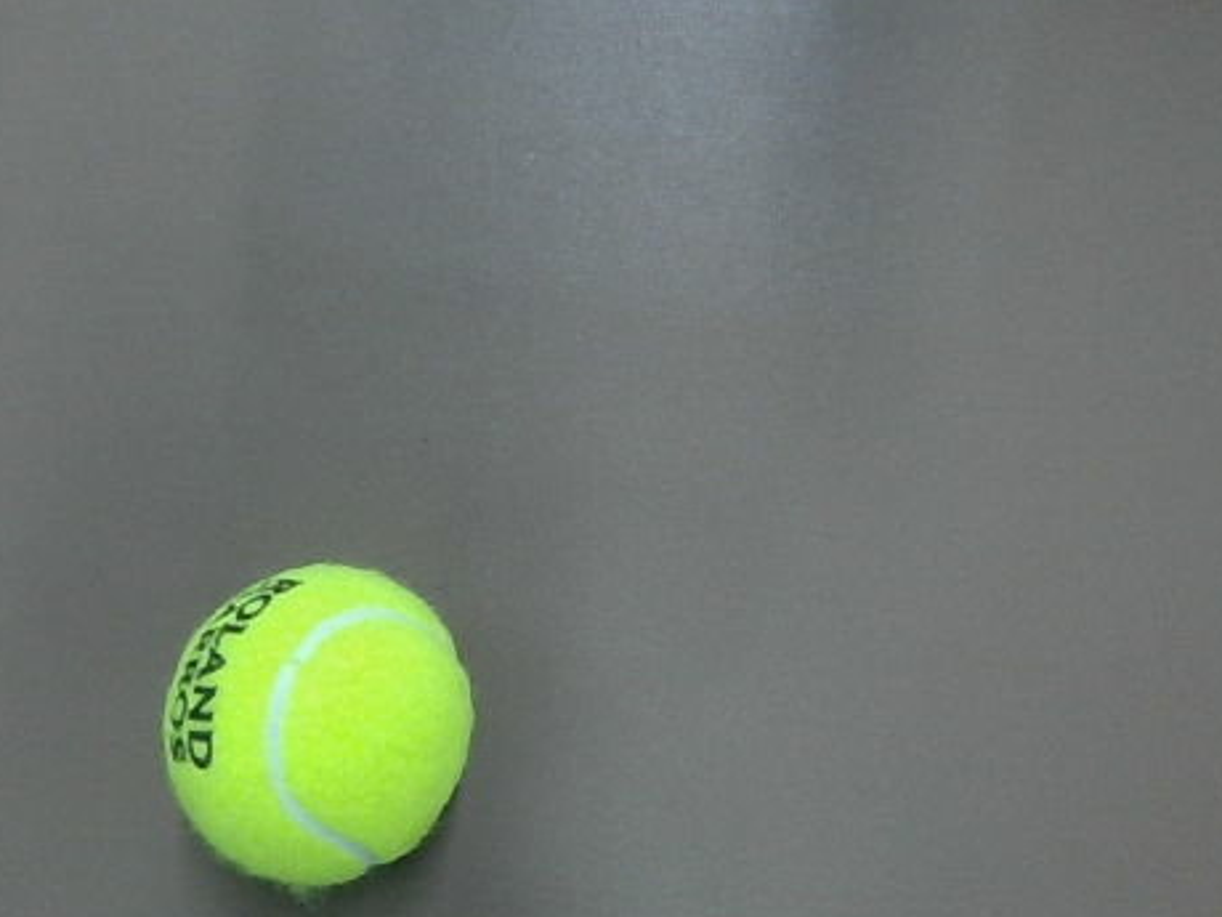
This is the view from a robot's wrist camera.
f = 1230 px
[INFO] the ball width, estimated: 6.7 cm
